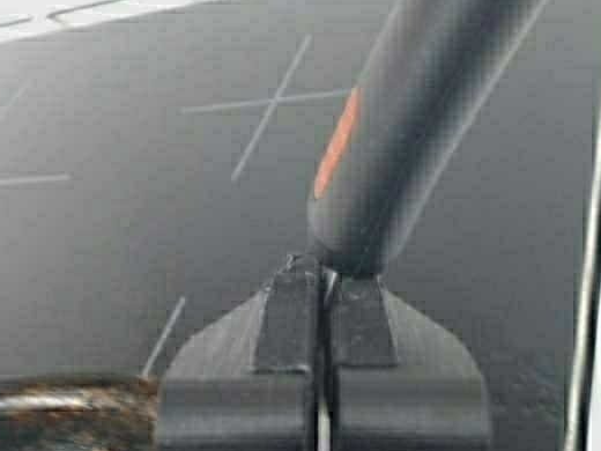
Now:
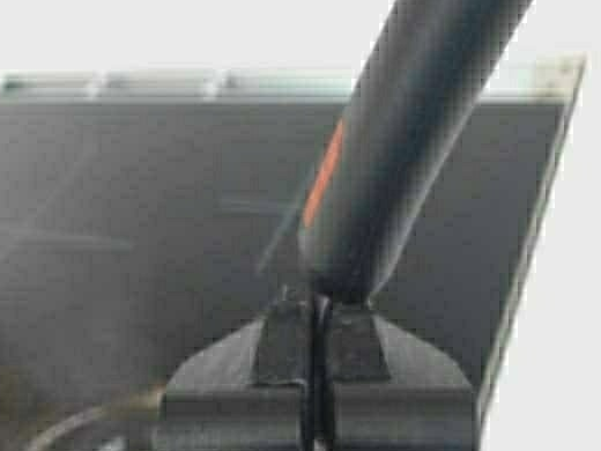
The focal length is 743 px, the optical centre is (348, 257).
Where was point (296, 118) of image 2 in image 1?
[276, 9]
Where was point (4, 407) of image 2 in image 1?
out of view
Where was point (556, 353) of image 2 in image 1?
out of view
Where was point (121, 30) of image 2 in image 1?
out of view
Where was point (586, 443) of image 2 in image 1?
out of view
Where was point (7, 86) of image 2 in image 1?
out of view
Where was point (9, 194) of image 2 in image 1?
out of view
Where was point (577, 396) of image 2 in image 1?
out of view
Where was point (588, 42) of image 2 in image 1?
out of view
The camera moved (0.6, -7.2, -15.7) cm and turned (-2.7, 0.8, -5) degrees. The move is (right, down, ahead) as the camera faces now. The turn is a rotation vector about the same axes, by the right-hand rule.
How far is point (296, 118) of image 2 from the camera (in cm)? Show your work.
In image 1: (276, 9)
Lens distortion: small
Corrected for the turn = (276, 9) rotated by (2.7, -0.8, 5) degrees = (288, -37)
Disparity in y = -37 - 118 = -155 px
Pixels from centre = -37 - 257 = -294 px
Depth = (focal length × move down - pixels from centre × move ahead) / disparity = (743 × (-7.2) - (-294) × (-15.7)) / (-155) = (-5349.6 - 4615.8) / (-155) = -9965.4 / (-155) = 64.3 cm
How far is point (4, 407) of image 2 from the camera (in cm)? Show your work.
In image 1: out of view, so can't triangulate
Depth ≈ 48.3 cm
